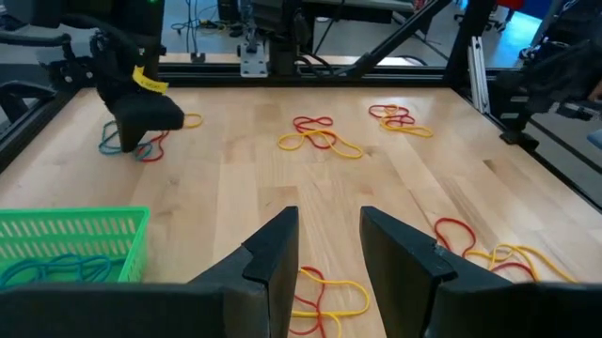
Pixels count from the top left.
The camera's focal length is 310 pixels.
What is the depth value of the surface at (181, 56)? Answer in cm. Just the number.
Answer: 65.1
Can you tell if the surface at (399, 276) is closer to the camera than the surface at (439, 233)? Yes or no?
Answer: yes
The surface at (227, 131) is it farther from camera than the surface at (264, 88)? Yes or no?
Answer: no
